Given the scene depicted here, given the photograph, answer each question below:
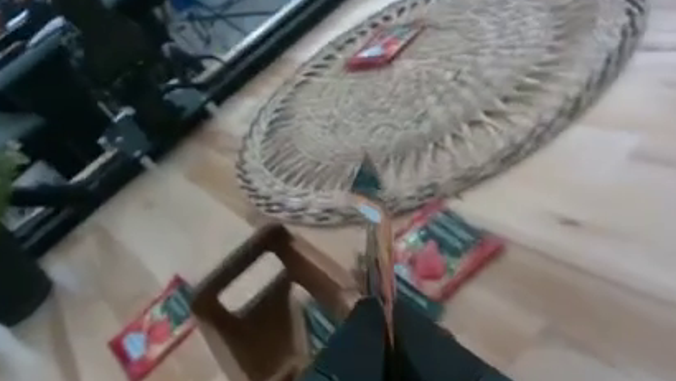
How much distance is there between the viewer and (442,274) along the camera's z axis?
29.2cm

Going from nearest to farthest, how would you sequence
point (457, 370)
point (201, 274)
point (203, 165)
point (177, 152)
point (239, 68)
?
point (457, 370)
point (201, 274)
point (203, 165)
point (177, 152)
point (239, 68)

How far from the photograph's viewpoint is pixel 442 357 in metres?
0.077

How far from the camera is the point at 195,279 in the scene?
41.3cm

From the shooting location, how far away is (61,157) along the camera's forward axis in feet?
3.164

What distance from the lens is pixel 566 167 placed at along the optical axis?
312 mm

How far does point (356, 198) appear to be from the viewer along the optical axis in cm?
38.4

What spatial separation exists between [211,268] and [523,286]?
244 millimetres

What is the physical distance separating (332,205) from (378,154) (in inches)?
2.23

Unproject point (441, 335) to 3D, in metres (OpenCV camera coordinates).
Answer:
(0.017, 0.024, 0.086)

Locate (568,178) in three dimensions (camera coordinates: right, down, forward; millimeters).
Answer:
(129, -6, 305)

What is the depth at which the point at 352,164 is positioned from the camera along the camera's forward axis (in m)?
0.422

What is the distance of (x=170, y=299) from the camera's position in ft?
1.316

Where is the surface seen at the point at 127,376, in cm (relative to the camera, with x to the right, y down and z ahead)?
(-14.7, 13.0, 36.2)

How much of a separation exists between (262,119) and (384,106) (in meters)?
0.164

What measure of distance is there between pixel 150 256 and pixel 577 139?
361mm

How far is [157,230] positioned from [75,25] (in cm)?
24.3

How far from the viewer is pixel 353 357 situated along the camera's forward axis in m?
0.077

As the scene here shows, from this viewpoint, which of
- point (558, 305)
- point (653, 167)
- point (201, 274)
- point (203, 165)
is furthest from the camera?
point (203, 165)

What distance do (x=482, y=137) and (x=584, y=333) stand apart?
0.555 feet

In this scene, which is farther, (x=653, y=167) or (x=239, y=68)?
(x=239, y=68)

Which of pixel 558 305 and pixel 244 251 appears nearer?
pixel 558 305

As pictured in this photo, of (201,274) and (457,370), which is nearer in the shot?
(457,370)
